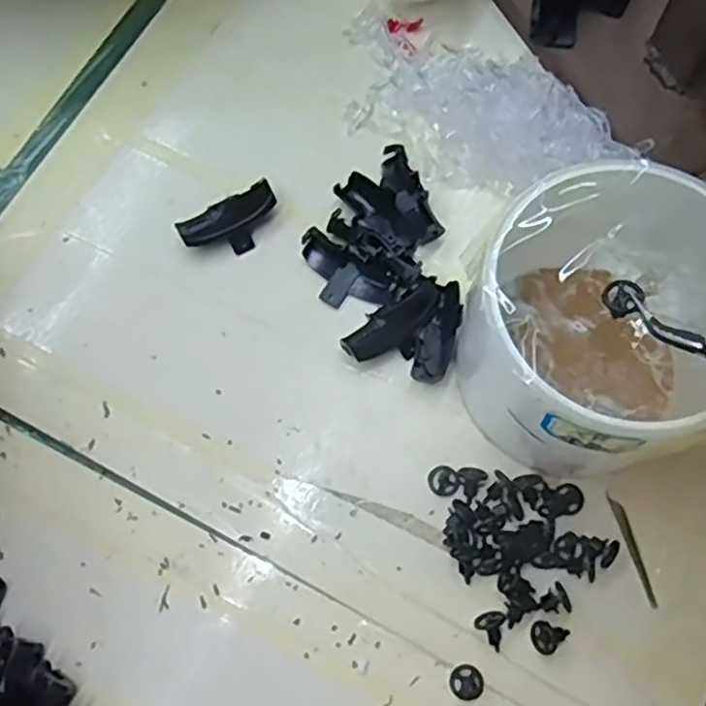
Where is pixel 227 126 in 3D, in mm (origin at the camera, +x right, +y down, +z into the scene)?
(-55, -99, 307)

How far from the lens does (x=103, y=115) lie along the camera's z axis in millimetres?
308

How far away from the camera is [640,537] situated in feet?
0.817

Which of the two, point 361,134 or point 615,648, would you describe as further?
point 361,134

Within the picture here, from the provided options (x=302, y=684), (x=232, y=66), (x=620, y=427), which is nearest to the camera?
(x=620, y=427)

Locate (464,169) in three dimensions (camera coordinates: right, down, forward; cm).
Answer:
(4.6, -7.7, 29.4)

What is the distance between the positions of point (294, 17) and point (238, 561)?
0.241 meters

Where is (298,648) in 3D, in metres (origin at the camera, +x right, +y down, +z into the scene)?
(-0.019, 0.100, 0.239)

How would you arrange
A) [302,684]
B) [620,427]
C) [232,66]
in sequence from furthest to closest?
[232,66] > [302,684] > [620,427]

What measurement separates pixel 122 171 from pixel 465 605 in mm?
221

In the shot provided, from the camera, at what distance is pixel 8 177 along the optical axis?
0.300 metres

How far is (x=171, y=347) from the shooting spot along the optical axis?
274mm

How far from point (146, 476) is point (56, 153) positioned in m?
0.149

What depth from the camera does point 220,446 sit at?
0.261 meters

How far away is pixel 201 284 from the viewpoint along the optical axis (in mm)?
282

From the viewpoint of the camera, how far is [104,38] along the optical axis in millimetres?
322

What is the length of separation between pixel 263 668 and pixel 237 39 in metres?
0.266

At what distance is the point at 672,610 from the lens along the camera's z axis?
0.792 feet

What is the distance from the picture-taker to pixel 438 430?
26.2 centimetres

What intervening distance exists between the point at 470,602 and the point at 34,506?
161 millimetres

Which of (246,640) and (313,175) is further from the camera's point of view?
(313,175)

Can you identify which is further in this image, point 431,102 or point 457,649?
point 431,102

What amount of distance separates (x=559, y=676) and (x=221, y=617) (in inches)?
4.55
